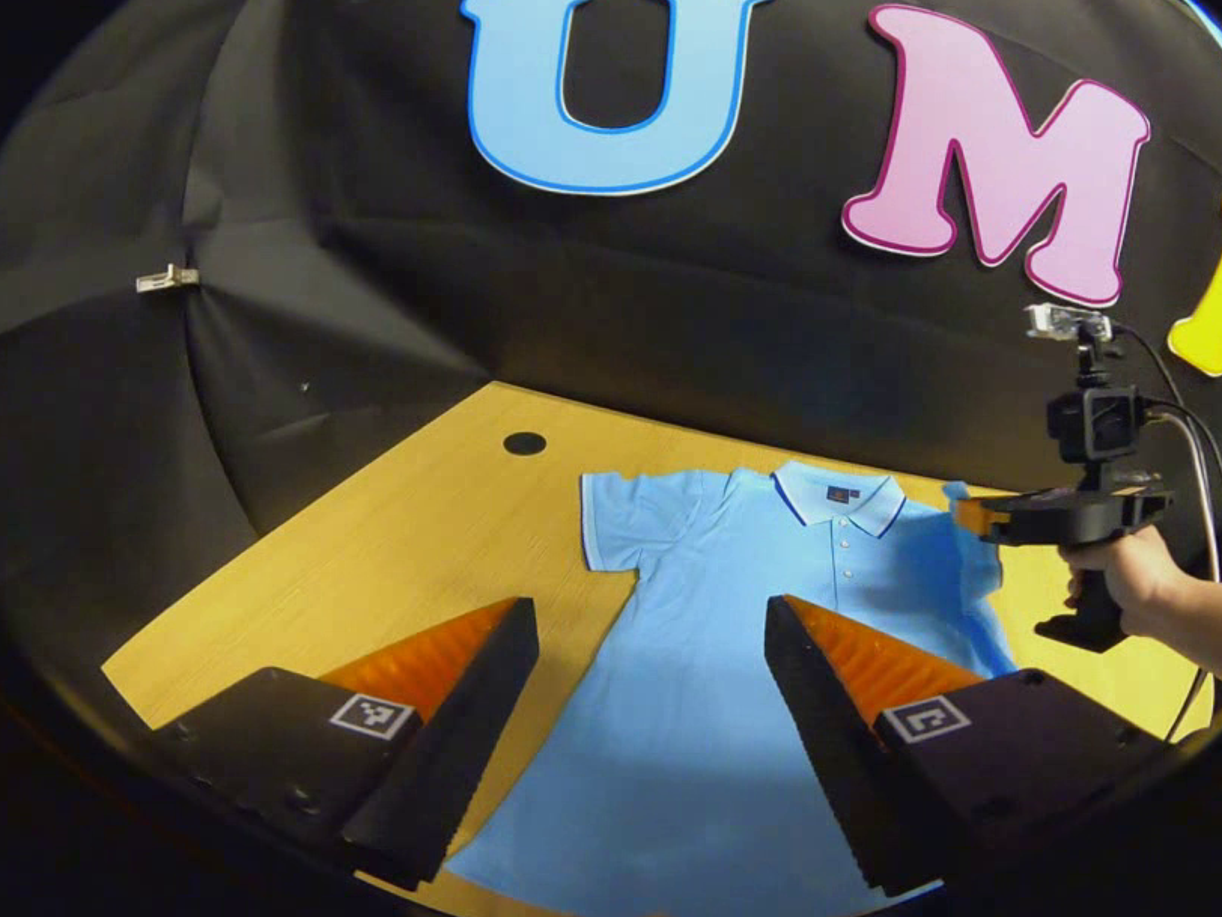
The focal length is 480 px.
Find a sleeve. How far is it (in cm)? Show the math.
Position in the image: (634, 509)
Edges: (581, 523), (692, 520)
Size in the image = sqrt((692 - 581)^2 + (523 - 520)^2) = 111 px
Actual size: about 11.1 cm
Distance = focal length * actual size / size in the image = 480 * 11.1 / 111 = 48.0 cm
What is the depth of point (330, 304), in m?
0.562
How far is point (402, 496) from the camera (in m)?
0.441
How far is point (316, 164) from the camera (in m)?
0.471
